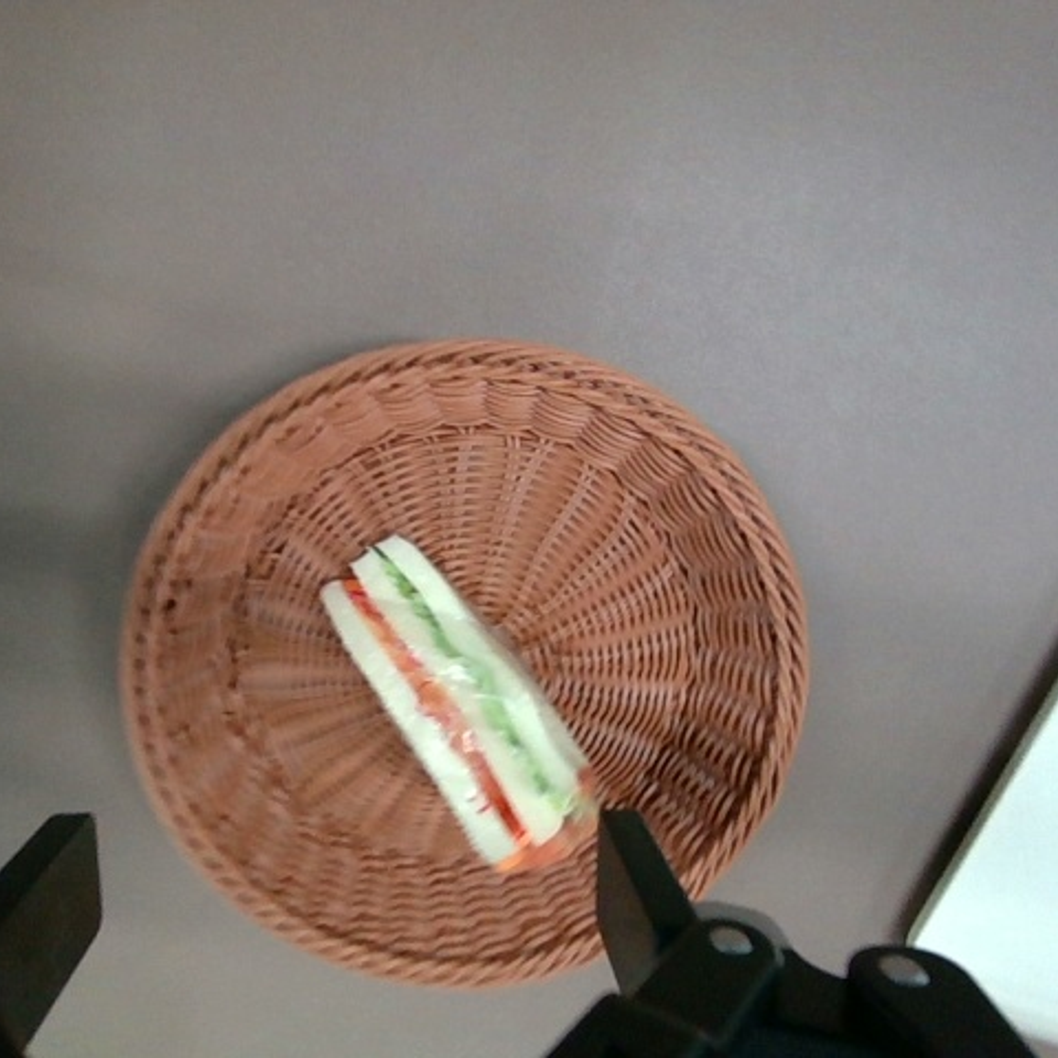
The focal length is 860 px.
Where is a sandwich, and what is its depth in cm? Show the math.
Location: (461, 706)
Opposite edges: (368, 552), (563, 856)
Size in pixels = sqrt((563 - 368)**2 + (856 - 552)**2) = 361 px
Actual size ~ 15.2 cm
Depth = focal length * actual size / size in pixels = 860 * 15.2 / 361 = 36.2 cm
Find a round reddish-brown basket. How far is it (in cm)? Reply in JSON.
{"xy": [219, 728], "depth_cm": 39.6}
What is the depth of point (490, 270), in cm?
37.3
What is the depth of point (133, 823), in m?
0.434
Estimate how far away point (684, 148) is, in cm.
36.3
